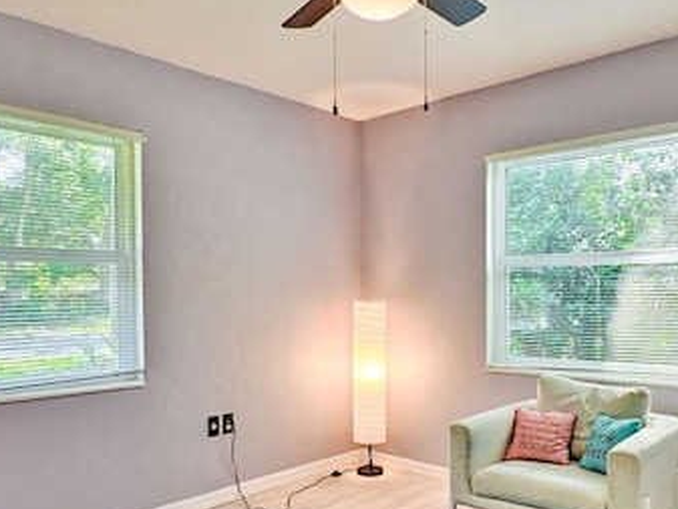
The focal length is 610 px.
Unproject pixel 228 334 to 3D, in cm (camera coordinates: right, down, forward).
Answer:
(-65, 49, 360)

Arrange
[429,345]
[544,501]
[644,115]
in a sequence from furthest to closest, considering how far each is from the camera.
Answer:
1. [429,345]
2. [644,115]
3. [544,501]

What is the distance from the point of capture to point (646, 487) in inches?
88.8

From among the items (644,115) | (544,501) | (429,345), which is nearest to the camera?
(544,501)

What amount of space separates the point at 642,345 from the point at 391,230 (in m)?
1.80

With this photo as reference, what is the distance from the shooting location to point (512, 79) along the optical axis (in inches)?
144

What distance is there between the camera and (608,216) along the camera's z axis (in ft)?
10.8

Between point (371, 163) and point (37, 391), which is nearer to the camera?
point (37, 391)

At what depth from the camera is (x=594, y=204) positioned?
3.35m

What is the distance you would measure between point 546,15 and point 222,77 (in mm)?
1785

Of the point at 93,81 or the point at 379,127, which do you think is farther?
the point at 379,127

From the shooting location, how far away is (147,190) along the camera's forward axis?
3315 mm

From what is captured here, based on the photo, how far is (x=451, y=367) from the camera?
3862mm

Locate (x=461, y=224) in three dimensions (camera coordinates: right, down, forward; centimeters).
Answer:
(78, -18, 388)

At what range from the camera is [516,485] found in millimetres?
2552

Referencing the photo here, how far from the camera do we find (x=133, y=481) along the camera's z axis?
3.10 meters

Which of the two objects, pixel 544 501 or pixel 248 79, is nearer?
pixel 544 501

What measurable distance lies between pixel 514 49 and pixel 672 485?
223 cm

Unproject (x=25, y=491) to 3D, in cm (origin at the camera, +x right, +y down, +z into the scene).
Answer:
(-143, 109, 273)

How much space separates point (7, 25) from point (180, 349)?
171 centimetres

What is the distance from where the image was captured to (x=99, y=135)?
315 centimetres

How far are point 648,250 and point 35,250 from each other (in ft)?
9.92

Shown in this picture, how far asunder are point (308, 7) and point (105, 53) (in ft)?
4.86
